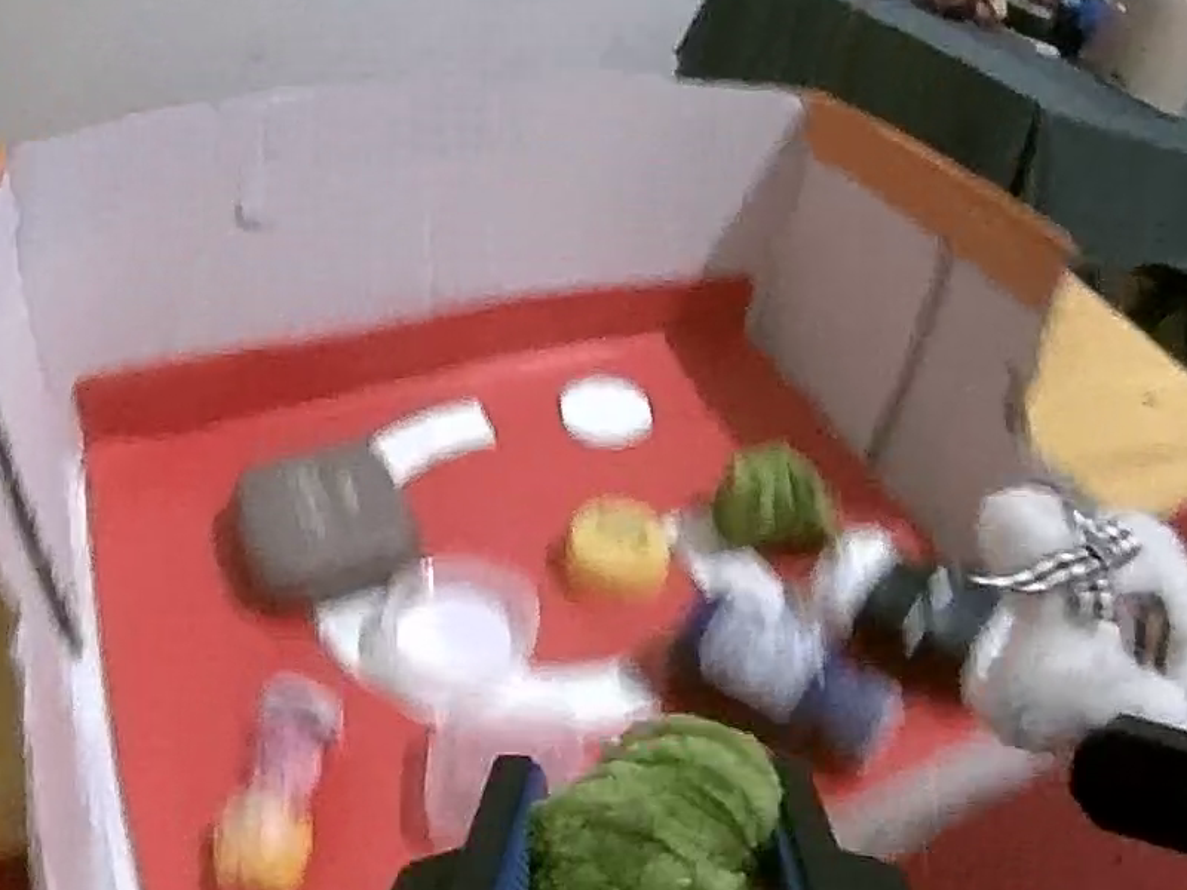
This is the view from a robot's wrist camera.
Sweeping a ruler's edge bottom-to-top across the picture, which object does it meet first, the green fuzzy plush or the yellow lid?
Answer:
The green fuzzy plush
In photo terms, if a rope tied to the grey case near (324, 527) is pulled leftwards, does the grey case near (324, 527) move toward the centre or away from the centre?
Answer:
Away from the centre
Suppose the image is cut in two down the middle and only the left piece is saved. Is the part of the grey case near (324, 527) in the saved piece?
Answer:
Yes
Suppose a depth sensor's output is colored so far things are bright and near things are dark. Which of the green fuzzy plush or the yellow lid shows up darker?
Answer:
The green fuzzy plush
